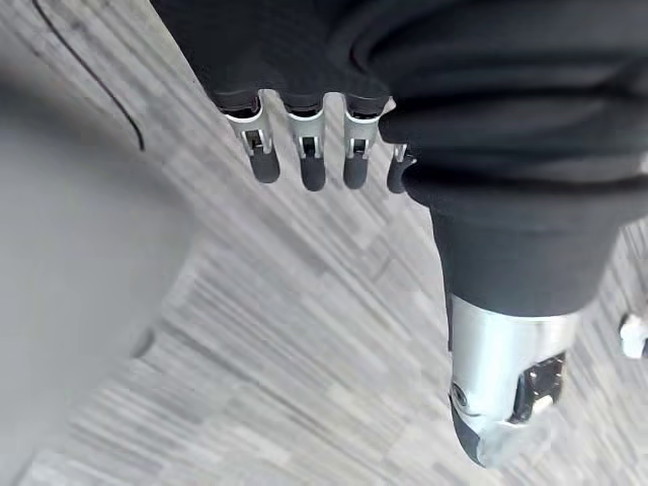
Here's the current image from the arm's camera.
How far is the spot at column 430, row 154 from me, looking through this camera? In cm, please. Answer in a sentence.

From the viewpoint of this photo, the spot at column 430, row 154 is 6.9 cm away.

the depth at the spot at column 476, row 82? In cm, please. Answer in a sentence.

In this image, the depth of the spot at column 476, row 82 is roughly 5.4 cm.

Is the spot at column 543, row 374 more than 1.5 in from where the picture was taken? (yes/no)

Yes.

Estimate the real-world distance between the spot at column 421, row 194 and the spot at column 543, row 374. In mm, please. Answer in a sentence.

The distance of the spot at column 421, row 194 from the spot at column 543, row 374 is about 61 mm.

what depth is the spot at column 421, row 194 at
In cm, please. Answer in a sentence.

The spot at column 421, row 194 lies at roughly 7.4 cm from the camera.

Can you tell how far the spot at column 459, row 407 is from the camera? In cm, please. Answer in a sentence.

From the viewpoint of this photo, the spot at column 459, row 407 is 10.8 cm away.

